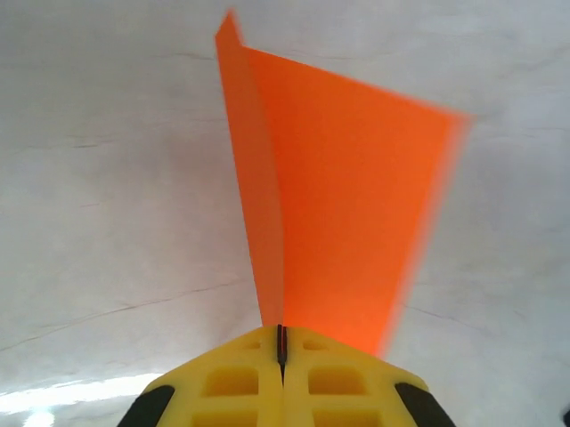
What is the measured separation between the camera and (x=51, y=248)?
0.517ft

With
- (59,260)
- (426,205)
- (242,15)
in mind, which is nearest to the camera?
(59,260)

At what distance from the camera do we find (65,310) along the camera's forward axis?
162 millimetres

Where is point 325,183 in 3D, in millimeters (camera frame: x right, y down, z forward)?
(28, -19, 214)

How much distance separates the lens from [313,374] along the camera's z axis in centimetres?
7.0

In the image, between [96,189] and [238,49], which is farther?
[238,49]

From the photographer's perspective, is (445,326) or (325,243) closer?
(325,243)

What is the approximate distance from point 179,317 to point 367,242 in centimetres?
12.6

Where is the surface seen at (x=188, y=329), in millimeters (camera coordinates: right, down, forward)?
(-49, 61, 186)

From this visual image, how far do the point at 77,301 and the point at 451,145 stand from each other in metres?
0.25

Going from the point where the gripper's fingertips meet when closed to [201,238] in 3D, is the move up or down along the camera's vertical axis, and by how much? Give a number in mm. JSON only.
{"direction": "up", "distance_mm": 22}

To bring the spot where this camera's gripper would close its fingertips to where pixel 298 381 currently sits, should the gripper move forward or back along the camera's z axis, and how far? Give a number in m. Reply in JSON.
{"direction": "back", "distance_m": 0.028}

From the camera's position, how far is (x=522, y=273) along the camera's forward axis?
11.62 inches

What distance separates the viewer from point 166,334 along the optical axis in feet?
0.59

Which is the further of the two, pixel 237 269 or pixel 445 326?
pixel 445 326

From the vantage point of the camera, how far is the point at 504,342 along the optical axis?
293mm

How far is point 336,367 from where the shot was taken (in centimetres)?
7.1

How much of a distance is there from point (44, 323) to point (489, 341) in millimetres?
312

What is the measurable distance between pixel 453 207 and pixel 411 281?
0.06m

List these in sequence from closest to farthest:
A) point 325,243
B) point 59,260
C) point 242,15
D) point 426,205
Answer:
1. point 59,260
2. point 242,15
3. point 325,243
4. point 426,205

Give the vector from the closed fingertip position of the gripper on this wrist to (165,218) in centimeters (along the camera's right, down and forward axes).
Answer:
(-5.9, -3.3, 8.4)

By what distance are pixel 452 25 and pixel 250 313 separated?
237 mm

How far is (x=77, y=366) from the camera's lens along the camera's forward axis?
16.6cm

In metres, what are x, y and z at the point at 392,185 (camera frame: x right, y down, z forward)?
(0.075, -0.020, 0.235)

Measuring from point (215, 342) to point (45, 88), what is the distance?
0.15 meters

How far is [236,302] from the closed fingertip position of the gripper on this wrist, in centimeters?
10.6

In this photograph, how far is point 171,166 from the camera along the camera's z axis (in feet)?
0.58
